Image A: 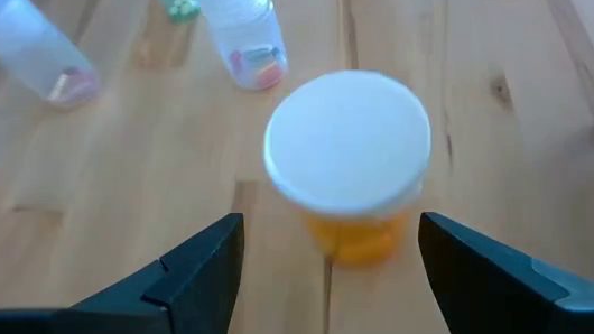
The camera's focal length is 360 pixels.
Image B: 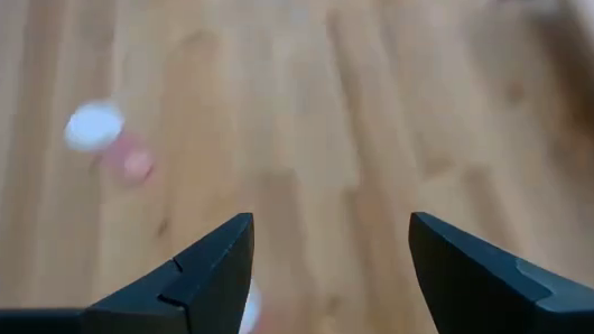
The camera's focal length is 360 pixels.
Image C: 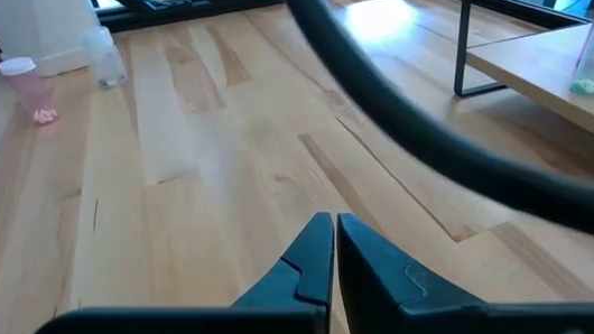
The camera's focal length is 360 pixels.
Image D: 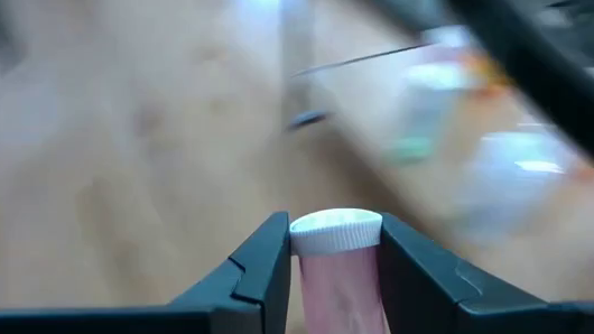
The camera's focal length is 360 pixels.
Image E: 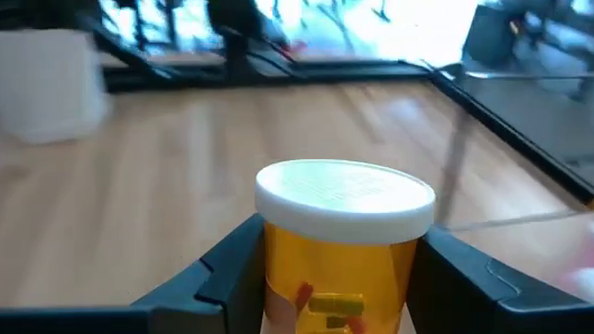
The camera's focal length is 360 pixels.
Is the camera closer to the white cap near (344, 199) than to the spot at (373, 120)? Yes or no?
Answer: Yes.
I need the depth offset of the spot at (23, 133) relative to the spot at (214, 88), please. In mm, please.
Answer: Roughly -176 mm.
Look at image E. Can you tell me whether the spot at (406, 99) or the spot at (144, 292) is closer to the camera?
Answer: The spot at (144, 292).
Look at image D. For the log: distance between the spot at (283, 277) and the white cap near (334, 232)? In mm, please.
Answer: Roughly 23 mm.
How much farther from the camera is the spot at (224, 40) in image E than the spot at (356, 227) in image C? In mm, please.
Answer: 501 mm.
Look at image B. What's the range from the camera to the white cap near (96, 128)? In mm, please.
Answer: Roughly 274 mm.
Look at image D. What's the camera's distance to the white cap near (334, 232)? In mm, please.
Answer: Roughly 96 mm.
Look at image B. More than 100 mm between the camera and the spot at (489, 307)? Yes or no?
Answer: No.
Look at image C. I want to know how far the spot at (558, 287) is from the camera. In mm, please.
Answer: Roughly 193 mm.
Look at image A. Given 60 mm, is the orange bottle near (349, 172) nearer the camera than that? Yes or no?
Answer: No.
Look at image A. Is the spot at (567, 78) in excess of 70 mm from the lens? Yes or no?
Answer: Yes.
